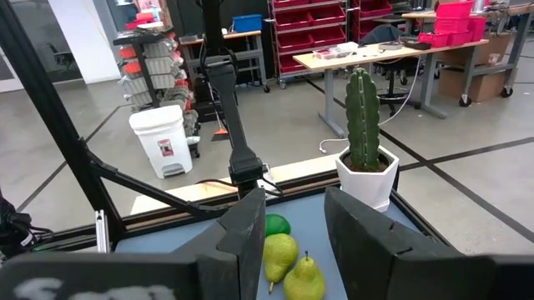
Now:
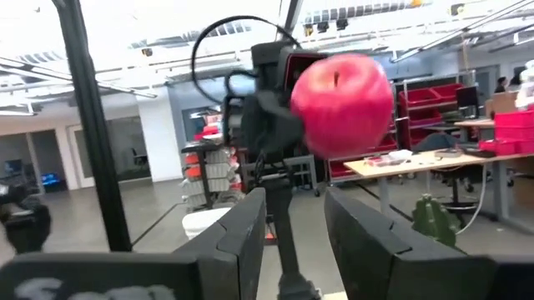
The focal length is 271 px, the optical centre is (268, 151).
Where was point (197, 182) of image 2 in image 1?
[138, 79]
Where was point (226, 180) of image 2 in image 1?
[171, 76]
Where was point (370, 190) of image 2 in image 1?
[317, 85]
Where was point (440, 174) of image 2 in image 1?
[381, 67]
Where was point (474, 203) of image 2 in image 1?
[405, 94]
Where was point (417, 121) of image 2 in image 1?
[367, 12]
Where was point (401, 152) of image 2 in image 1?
[348, 45]
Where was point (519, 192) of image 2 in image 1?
[442, 83]
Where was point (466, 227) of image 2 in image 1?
[395, 115]
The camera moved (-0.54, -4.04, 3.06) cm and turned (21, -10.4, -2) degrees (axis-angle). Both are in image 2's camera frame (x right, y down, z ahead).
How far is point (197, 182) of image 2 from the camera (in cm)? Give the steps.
Same point in image 1: (138, 79)
Lens distortion: small
With the camera's turn undone = (138, 79) rotated by (-21, 10.4, 2) degrees = (198, 178)
Parallax in y = 178 − 182 = -4 px, too small to triangulate
Depth ≈ 260.9 cm
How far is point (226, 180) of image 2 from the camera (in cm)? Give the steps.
Same point in image 1: (171, 76)
Lens distortion: small
With the camera's turn undone = (171, 76) rotated by (-21, 10.4, 2) degrees = (227, 176)
Parallax in y = 176 − 180 = -4 px, too small to triangulate
Depth ≈ 266.7 cm
